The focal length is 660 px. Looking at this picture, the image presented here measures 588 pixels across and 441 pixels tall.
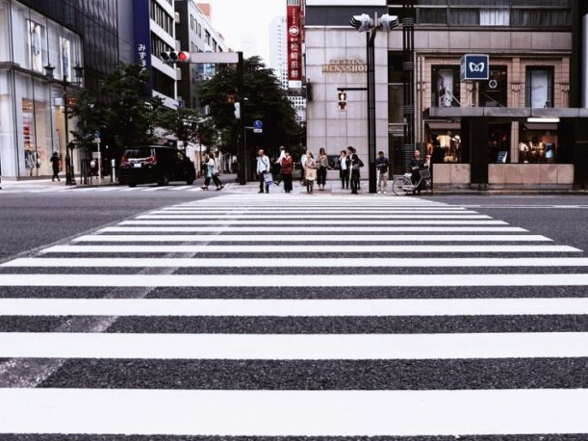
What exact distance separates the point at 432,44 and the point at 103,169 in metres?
24.7

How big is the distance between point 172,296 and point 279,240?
3.80m

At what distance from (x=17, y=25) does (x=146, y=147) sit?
11608mm

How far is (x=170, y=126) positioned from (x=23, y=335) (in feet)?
167

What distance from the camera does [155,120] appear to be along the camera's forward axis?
135 feet

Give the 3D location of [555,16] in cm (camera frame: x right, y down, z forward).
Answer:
(1465, -1139, 3688)

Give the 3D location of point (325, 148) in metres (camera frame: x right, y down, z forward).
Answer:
(1.78, -4.03, 36.87)

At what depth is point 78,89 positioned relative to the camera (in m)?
41.1

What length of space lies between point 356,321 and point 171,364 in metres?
1.58

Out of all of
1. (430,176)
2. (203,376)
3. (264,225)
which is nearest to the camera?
(203,376)

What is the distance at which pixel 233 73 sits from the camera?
4090cm

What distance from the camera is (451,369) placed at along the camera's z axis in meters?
3.79

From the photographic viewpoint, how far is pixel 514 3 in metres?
36.8

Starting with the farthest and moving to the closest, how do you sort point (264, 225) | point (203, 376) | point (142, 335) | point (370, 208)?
1. point (370, 208)
2. point (264, 225)
3. point (142, 335)
4. point (203, 376)

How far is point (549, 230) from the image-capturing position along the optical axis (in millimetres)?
10538

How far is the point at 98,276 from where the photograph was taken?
21.7ft

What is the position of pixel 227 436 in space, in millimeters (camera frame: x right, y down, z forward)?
(-288, 935, 2837)

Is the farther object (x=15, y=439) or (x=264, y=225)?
(x=264, y=225)

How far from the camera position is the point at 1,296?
18.7 feet

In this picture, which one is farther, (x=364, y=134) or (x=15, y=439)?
(x=364, y=134)

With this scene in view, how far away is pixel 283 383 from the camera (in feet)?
11.6

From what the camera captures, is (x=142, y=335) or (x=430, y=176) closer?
(x=142, y=335)

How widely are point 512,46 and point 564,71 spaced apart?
10.8 ft
